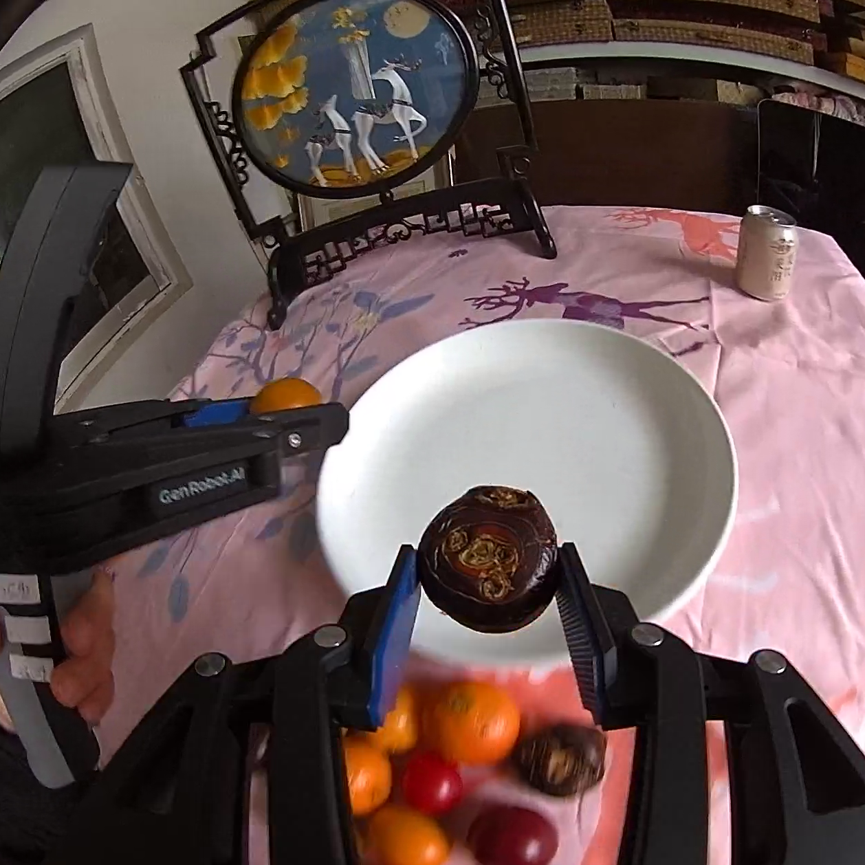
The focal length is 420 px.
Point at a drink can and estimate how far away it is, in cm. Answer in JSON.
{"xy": [769, 234], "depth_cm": 29.9}
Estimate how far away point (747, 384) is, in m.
0.278
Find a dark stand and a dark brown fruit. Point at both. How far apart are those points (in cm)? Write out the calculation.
Dark stand: at (494, 206), depth: about 49.5 cm
Dark brown fruit: at (487, 551), depth: about 11.2 cm
Offset across the image: about 34.9 cm
Depth offset = 49.5 - 11.2 = 38.3 cm
Distance = sqrt(offset across the image^2 + depth offset^2) = sqrt(34.9^2 + 38.3^2) = 51.8 cm
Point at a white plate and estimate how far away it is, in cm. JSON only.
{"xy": [578, 414], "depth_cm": 28.8}
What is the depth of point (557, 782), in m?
0.139
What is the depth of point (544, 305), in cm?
38.9
